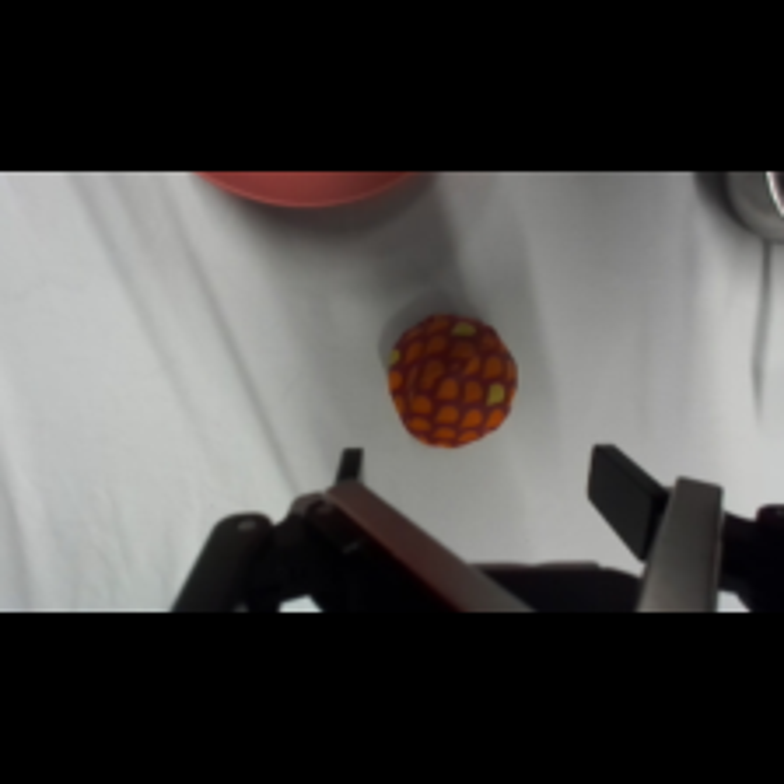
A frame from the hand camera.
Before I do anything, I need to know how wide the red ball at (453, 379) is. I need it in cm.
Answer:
6.8 centimeters.
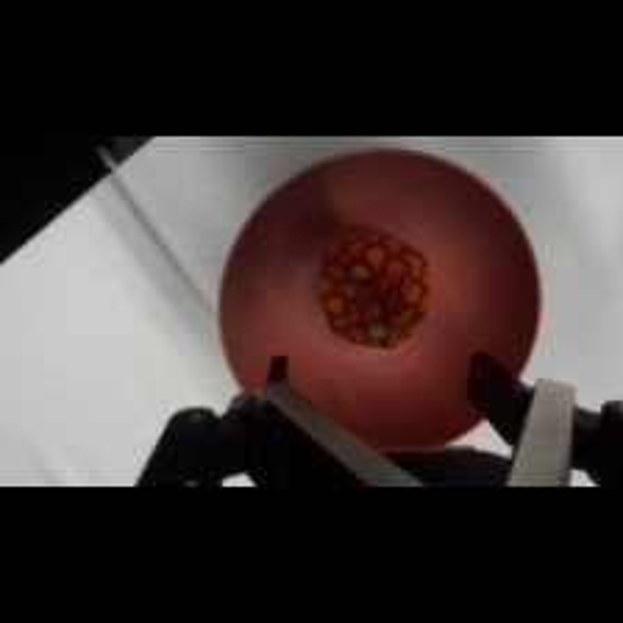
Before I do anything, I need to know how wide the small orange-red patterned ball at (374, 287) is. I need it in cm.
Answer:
7.2 centimeters.
